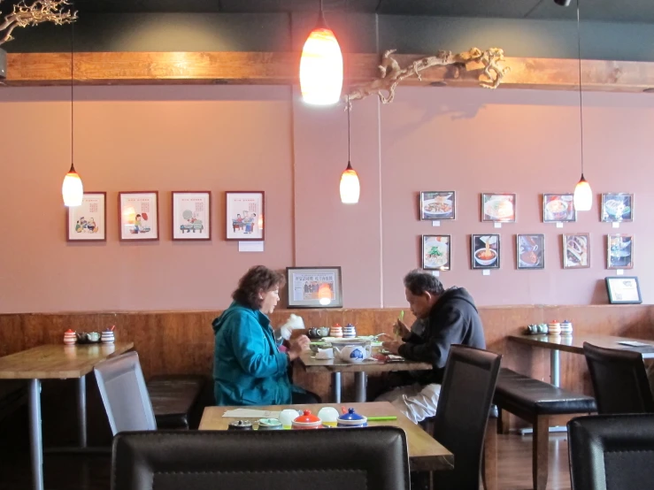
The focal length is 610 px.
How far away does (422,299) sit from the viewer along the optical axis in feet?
13.2

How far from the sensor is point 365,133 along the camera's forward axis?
554 cm

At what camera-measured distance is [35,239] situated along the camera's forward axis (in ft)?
17.6

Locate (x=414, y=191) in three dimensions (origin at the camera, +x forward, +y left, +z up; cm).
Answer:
(560, -80, 49)

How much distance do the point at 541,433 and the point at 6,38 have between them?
4.38 m

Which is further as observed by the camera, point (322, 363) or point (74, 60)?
point (74, 60)

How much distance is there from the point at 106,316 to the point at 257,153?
74.8 inches

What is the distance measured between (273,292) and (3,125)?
3.32 m

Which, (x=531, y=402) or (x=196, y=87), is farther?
(x=196, y=87)

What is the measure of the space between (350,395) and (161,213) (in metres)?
2.29

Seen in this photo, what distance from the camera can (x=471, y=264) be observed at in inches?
221

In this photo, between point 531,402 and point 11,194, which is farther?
point 11,194

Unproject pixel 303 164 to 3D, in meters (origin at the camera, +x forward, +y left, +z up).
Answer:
(5.49, 0.21, 0.72)

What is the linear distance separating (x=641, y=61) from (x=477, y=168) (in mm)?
1899

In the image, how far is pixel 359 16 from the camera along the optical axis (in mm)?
5504

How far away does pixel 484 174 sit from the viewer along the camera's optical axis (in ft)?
18.6

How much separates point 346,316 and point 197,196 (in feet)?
5.50

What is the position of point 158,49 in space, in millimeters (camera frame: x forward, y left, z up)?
(5379, 1471, 1714)

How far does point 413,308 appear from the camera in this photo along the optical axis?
414 centimetres

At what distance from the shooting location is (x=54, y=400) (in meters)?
5.20

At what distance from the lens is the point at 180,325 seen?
5.20 m
